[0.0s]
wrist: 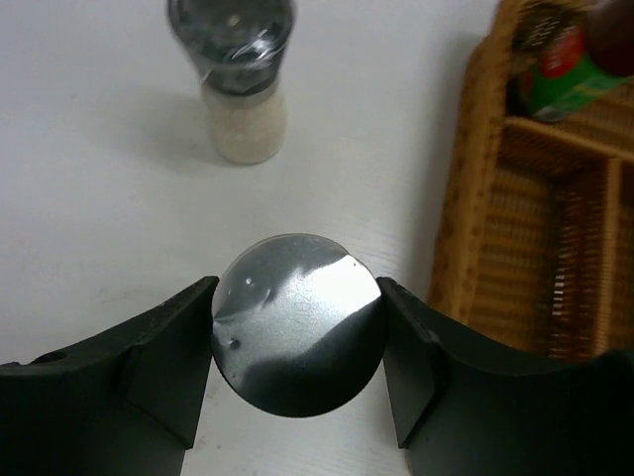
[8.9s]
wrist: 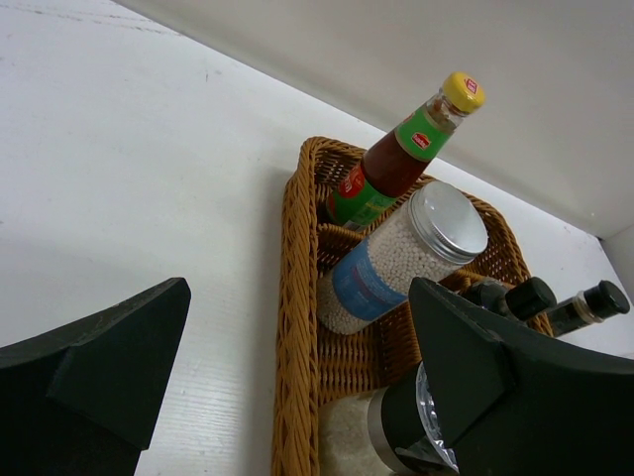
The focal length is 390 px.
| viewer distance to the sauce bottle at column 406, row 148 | 32 cm |
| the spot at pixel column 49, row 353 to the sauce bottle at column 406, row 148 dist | 29 cm |
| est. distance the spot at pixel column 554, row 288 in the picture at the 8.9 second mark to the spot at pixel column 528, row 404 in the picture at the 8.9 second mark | 62 cm |
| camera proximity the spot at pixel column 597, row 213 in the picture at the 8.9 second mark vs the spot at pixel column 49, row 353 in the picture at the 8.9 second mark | the spot at pixel column 49, row 353 in the picture at the 8.9 second mark |
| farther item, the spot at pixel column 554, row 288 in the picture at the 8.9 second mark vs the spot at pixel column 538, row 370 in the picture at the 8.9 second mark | the spot at pixel column 554, row 288 in the picture at the 8.9 second mark |
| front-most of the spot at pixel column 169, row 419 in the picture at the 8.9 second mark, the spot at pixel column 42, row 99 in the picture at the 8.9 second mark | the spot at pixel column 169, row 419 in the picture at the 8.9 second mark |
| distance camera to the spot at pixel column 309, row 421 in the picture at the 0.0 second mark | 28 cm |
